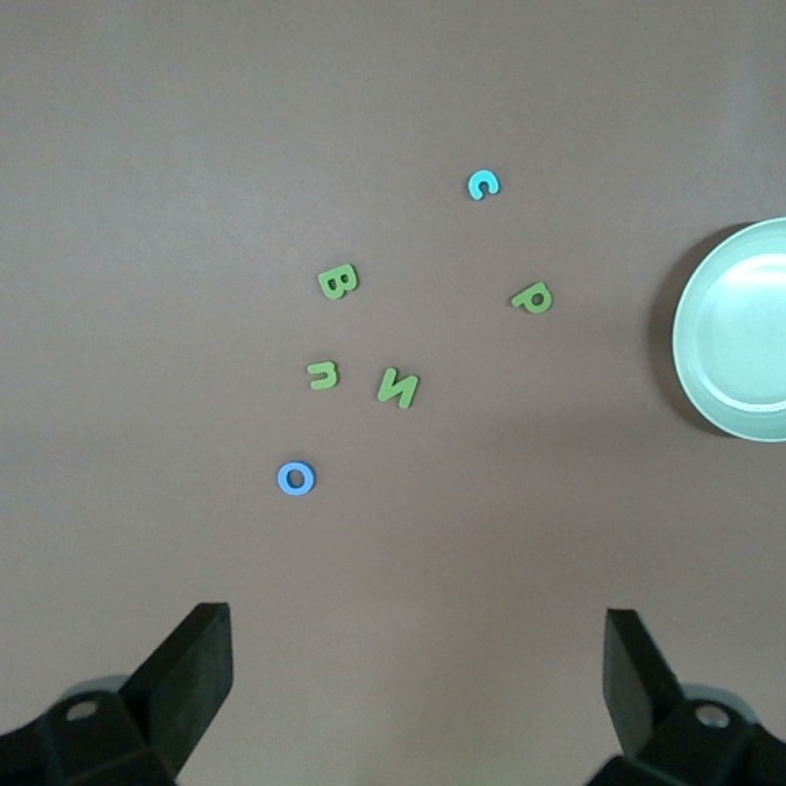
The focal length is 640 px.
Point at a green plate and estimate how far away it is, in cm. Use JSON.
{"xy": [783, 331], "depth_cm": 57.5}
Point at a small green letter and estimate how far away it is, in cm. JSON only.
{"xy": [339, 279], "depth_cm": 55.2}
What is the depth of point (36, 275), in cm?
54.8
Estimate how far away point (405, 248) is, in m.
0.554
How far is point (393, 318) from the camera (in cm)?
56.7
